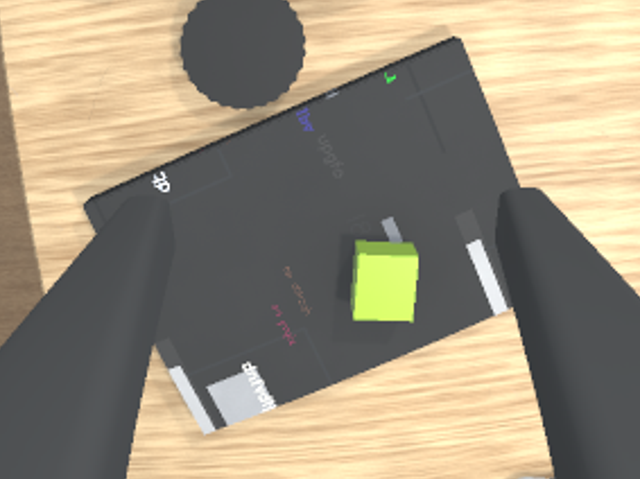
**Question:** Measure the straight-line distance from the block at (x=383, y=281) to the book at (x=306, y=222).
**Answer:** Best guess: 4.4 cm.

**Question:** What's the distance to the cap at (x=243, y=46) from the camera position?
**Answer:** It's 35.5 cm away.

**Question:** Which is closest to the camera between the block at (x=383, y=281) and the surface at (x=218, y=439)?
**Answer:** The nearer one is the block at (x=383, y=281).

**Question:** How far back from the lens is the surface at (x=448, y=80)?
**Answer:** About 35.7 cm from the camera.

